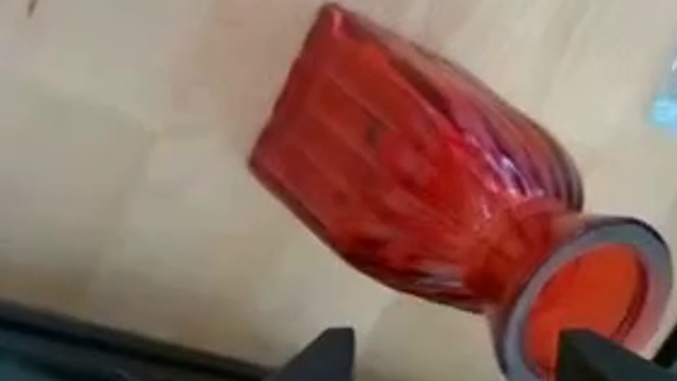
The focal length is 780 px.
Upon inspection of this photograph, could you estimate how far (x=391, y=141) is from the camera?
0.165 metres

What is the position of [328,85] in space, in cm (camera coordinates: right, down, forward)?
(-0.2, -2.5, 19.0)

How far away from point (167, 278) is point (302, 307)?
4.3 centimetres

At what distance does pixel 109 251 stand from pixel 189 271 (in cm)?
2.2

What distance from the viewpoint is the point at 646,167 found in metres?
0.273

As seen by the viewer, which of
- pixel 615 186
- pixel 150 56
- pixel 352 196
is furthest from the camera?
pixel 615 186

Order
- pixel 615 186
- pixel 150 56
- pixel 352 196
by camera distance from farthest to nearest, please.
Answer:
pixel 615 186 → pixel 150 56 → pixel 352 196

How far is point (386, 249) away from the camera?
158 mm

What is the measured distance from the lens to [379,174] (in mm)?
165

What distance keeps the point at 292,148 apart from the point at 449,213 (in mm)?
59

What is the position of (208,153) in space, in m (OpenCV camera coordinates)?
(-0.034, -0.010, 0.207)

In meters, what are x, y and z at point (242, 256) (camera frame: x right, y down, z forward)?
(-0.027, 0.019, 0.224)

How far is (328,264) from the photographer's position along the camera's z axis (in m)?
0.236

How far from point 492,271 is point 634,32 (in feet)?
0.463

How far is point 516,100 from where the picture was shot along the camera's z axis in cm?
23.8

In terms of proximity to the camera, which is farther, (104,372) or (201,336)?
(201,336)

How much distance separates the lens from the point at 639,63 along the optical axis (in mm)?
252

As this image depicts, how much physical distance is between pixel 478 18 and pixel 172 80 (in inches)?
3.44

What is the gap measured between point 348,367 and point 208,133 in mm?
124

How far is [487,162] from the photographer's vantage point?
14.9 cm

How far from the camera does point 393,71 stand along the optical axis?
0.568 ft

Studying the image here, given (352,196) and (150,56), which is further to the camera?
(150,56)

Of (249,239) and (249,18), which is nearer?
(249,18)
